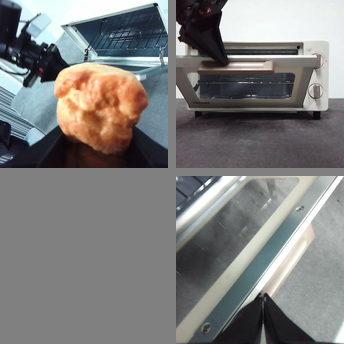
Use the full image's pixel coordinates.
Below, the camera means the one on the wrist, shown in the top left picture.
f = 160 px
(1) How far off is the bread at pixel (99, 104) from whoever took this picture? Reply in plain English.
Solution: Roughly 7.6 cm.
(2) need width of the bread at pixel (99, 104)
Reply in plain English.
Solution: Just about 4.8 cm.
